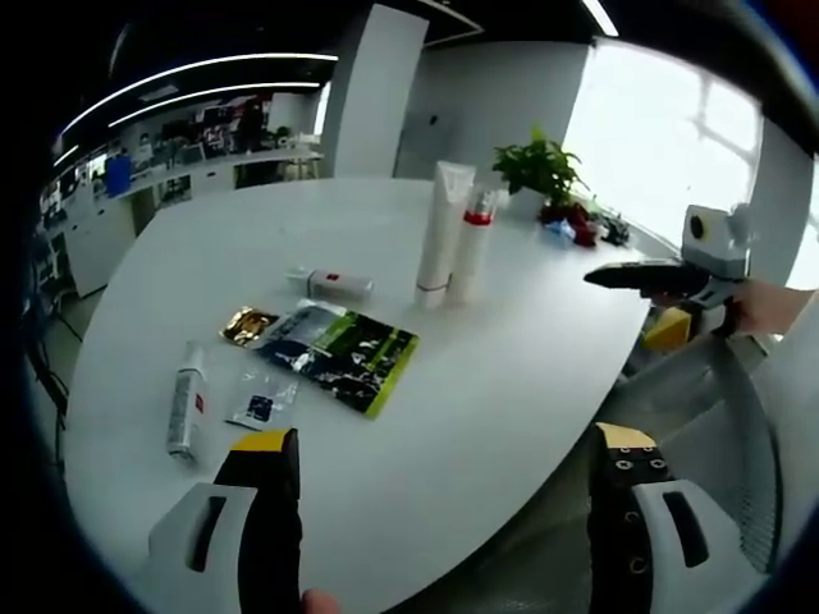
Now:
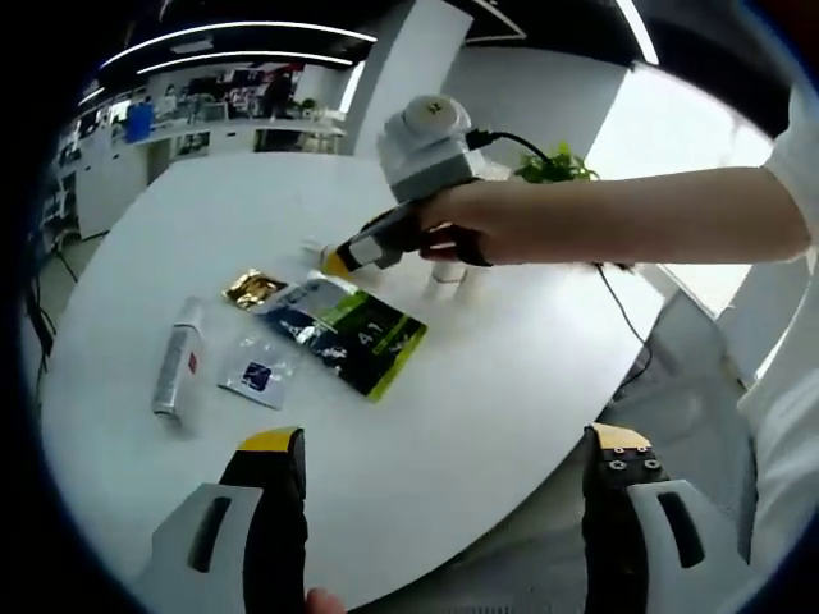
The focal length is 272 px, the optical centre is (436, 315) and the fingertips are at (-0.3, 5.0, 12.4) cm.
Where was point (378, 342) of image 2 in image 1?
[371, 359]
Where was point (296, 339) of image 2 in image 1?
[292, 368]
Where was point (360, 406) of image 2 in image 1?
[359, 424]
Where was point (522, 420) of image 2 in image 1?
[523, 417]
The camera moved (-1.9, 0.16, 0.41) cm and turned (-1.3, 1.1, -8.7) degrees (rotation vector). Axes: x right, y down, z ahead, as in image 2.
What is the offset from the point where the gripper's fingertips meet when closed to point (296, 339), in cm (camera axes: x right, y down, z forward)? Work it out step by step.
Match in image 1: (292, 368)
Lens distortion: too large to triangulate
Estimated depth ~ 22.3 cm
Right of the camera ~ -12.8 cm
Down from the camera ~ 2.2 cm
Offset = (right, down, depth) - fingertips = (-12.8, 2.2, 22.3) - (-0.3, 5.0, 12.4) = (-12.5, -2.8, 9.9) cm
Is that point where the fingertips would close? no
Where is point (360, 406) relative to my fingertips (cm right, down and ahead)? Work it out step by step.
Match in image 1: (359, 424)
Lens distortion: too large to triangulate
Estimated depth ~ 20.3 cm
Right of the camera ~ -6.1 cm
Down from the camera ~ 7.3 cm
Offset = (right, down, depth) - fingertips = (-6.1, 7.3, 20.3) - (-0.3, 5.0, 12.4) = (-5.8, 2.3, 7.9) cm
Is that point where the fingertips would close? no
